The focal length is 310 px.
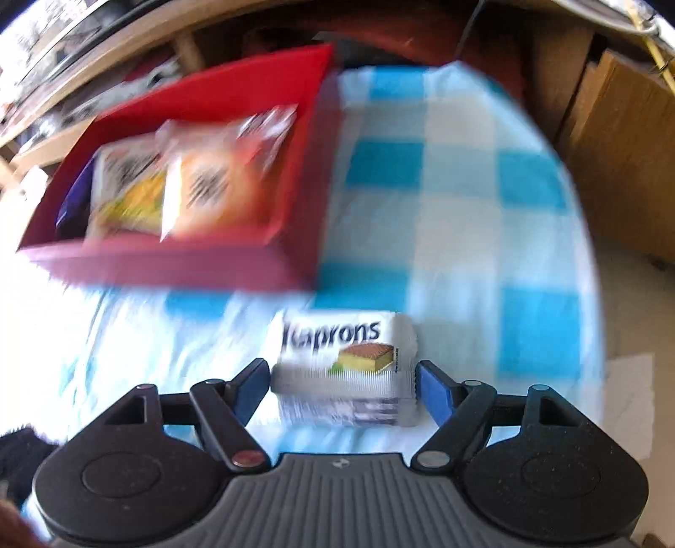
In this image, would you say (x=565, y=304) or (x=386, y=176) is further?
(x=386, y=176)

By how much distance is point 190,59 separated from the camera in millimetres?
248

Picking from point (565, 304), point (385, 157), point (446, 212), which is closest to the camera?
point (565, 304)

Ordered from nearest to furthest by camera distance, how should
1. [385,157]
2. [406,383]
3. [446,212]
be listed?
[406,383]
[446,212]
[385,157]

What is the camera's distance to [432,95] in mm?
228

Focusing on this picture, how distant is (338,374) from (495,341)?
0.303 ft

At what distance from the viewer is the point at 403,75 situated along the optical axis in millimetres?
240

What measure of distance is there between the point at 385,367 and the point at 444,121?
0.207 m

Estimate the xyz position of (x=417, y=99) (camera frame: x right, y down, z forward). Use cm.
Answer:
(6.8, -17.0, 23.4)

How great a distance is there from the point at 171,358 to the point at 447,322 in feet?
0.583

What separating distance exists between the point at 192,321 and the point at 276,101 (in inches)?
7.93

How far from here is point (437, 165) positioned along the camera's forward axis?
20.7 centimetres

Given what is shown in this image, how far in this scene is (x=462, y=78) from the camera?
0.215 metres

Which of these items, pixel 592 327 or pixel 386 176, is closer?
pixel 592 327

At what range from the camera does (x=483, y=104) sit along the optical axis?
20.9cm

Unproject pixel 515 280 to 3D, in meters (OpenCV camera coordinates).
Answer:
(0.105, -0.007, 0.168)

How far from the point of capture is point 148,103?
0.230 meters

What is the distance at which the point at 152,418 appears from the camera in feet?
0.212

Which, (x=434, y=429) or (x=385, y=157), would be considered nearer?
(x=434, y=429)

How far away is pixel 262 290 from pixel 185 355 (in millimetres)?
71

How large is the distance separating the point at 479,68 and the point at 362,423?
39.3cm

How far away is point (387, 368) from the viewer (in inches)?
4.99

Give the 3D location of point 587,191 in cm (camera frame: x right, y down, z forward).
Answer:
(26.9, -11.0, 25.1)
